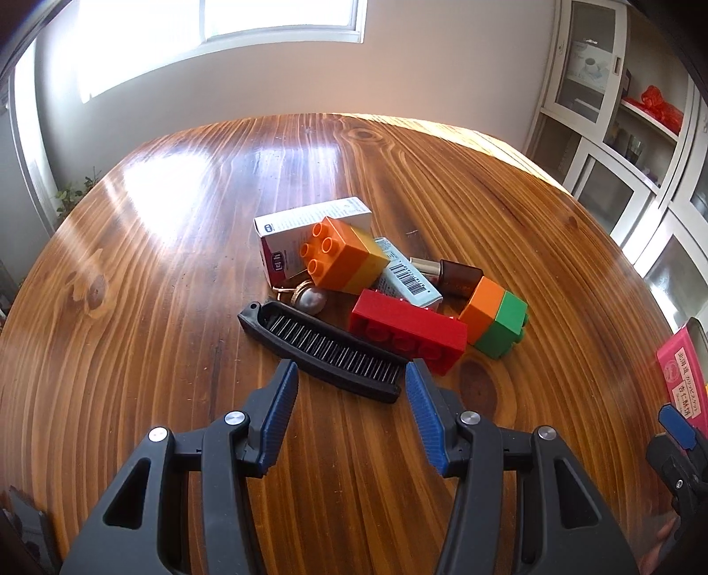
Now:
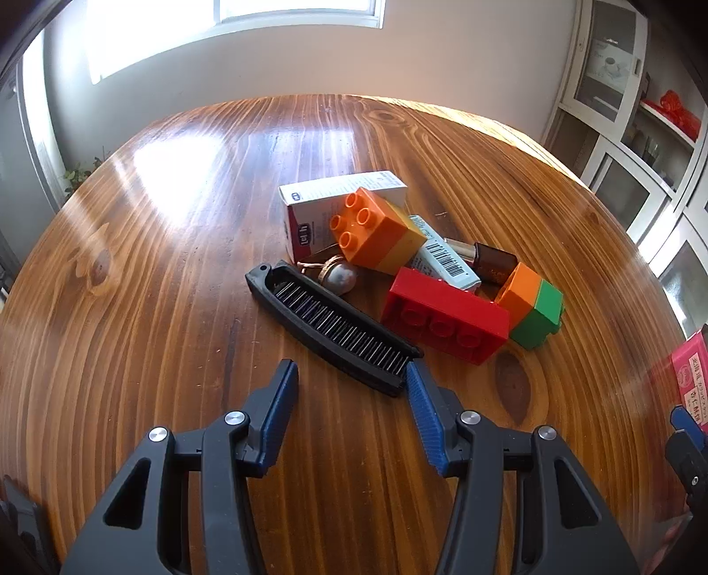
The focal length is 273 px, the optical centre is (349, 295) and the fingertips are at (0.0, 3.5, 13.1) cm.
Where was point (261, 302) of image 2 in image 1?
[241, 325]
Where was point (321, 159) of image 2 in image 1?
[298, 183]
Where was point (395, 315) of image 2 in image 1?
[361, 332]
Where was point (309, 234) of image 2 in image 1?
[282, 261]
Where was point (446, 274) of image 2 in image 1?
[407, 292]
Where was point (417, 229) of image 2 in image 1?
[381, 252]
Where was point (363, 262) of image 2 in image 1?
[329, 285]
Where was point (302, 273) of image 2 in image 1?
[276, 299]
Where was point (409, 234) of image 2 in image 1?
[372, 258]
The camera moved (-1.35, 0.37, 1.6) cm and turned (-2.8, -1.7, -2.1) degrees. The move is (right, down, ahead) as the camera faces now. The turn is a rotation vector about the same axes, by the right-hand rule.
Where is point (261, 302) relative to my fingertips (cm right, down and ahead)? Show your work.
Match in image 1: (241, 325)
Lens distortion: too large to triangulate
Depth ≈ 14.8 cm
Right of the camera = (x - centre x) × depth / focal length = (261 - 349) × 14.8 / 273 = -4.8 cm
Down from the camera = (y - centre y) × depth / focal length = (302 - 295) × 14.8 / 273 = 0.4 cm
From the fingertips = (right, down, depth) - fingertips = (-4.8, 0.4, 14.8) - (0.0, 3.5, 13.1) = (-4.8, -3.1, 1.7) cm
Between the fingers? no
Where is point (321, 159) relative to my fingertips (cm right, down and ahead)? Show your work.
Match in image 1: (298, 183)
Lens distortion: too large to triangulate
Depth ≈ 27.0 cm
Right of the camera ≈ -3.1 cm
Down from the camera ≈ -14.9 cm
From the fingertips = (right, down, depth) - fingertips = (-3.1, -14.9, 27.0) - (0.0, 3.5, 13.1) = (-3.1, -18.4, 13.9) cm
Between the fingers? no
